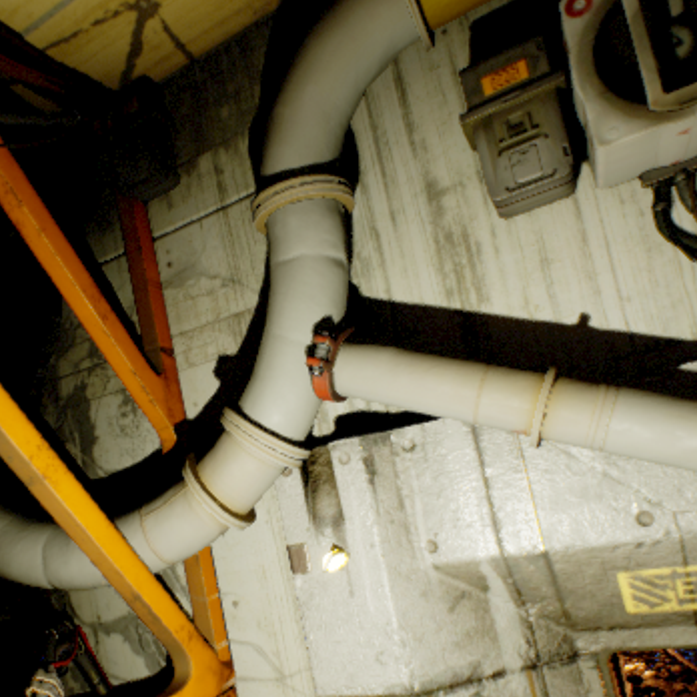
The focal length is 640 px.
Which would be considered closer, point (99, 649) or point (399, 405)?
point (399, 405)

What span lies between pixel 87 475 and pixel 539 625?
3671 millimetres

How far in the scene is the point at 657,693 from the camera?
8.68 metres

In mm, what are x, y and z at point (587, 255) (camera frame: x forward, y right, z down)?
(4098, 1321, -488)

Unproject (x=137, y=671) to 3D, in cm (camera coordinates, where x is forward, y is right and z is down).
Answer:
(479, -174, 269)

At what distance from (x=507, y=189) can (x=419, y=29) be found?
1.04 m

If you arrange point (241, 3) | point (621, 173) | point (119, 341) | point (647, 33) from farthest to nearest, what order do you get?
point (241, 3) > point (119, 341) > point (621, 173) > point (647, 33)

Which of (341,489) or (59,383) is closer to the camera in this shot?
(341,489)

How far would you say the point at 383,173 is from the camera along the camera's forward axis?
4.58 meters

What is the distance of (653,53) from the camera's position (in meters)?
3.61

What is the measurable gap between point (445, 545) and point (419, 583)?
286mm

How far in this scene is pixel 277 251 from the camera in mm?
4039

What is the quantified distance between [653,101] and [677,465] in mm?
1701

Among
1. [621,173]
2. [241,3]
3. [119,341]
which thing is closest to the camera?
[621,173]

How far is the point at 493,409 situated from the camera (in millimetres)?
3573

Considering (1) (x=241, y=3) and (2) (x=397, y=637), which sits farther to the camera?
(1) (x=241, y=3)

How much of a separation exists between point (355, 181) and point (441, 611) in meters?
2.87

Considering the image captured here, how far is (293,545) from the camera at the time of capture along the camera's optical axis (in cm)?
402

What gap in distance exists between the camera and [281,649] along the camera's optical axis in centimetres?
441

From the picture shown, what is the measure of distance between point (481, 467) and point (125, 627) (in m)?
3.24

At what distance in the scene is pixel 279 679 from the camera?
4381 mm

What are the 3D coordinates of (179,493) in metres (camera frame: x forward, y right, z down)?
(3.94, -1.09, 0.94)

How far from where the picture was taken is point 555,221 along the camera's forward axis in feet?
13.7
